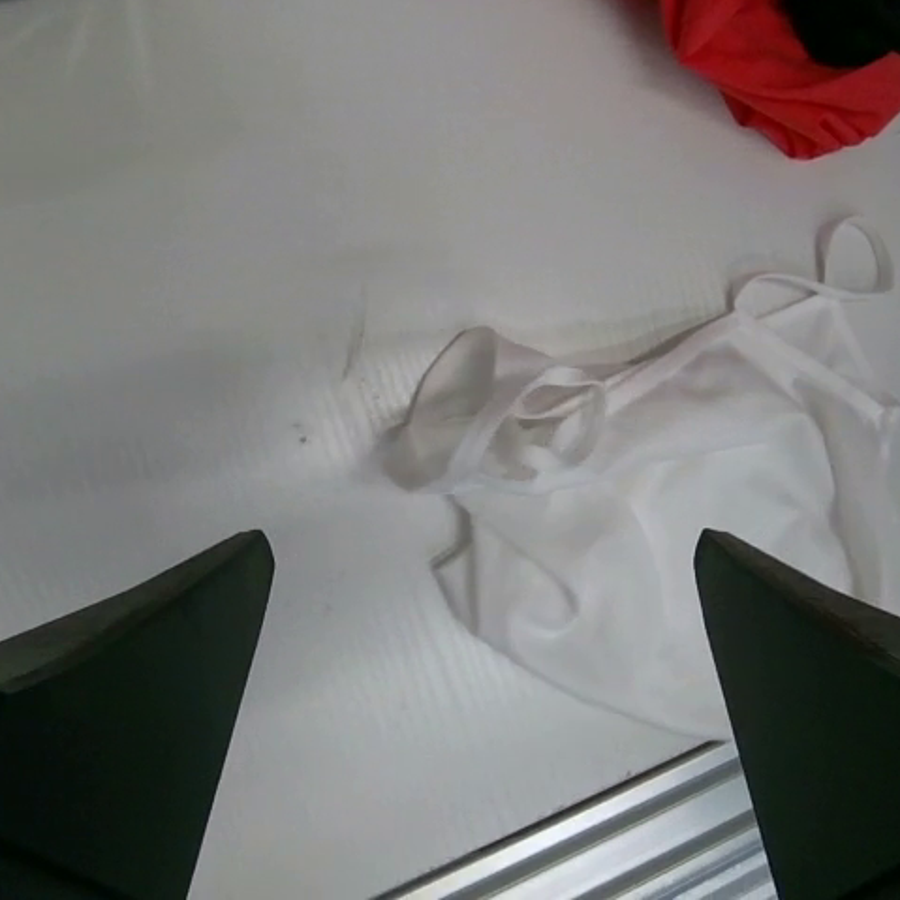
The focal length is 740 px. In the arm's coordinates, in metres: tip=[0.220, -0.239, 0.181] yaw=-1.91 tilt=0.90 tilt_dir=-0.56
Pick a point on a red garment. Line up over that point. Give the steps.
Red garment: pixel (816, 109)
Where the gripper would land: (377, 494)
Offset right in the picture ≈ 0.204 m
Offset up in the picture ≈ 0.180 m
Picture right, in the arm's axes = (cos(yaw), sin(yaw)) = (cos(-1.91), sin(-1.91)) = (-0.333, -0.943)
Picture up, in the arm's axes = (-sin(yaw), cos(yaw)) = (0.943, -0.333)
Move = offset right × picture right + offset up × picture up = 0.204 × (-0.333, -0.943) + 0.180 × (0.943, -0.333) = (0.102, -0.252) m
Target = tip + move = (0.220, -0.239) + (0.102, -0.252) = (0.322, -0.491) m
Distance to move = √(0.102² + (-0.252)²) = 0.272 m
Lined up before moving (within 0.02 m)? 0.272 ≥ 0.02, so no
